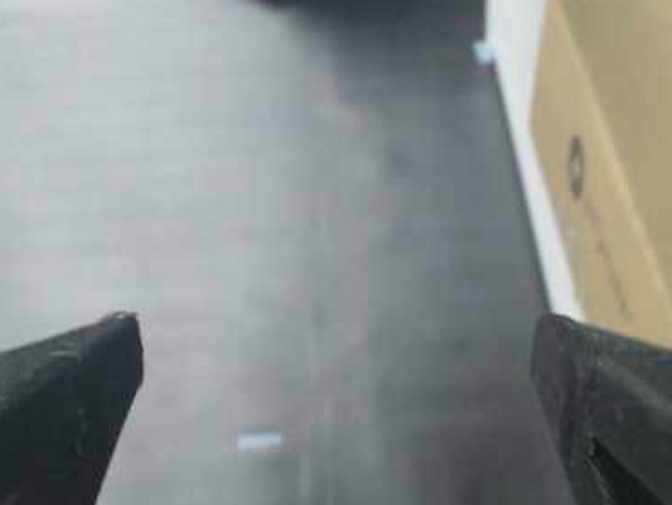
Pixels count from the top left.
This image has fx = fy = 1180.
Depth of the point at (x=232, y=49) from the viewer (cm)?
67.9 cm
Depth of the point at (x=325, y=453) from the viewer (cm)?
47.0 cm
Depth of the point at (x=419, y=171) from the viewer (cm)?
59.3 cm
Depth of the point at (x=671, y=116) from the viewer (cm)?
39.5 cm
Depth of the point at (x=459, y=4) from the viewer (cm)?
70.0 cm
Depth of the point at (x=470, y=362) from the viewer (cm)?
49.9 cm
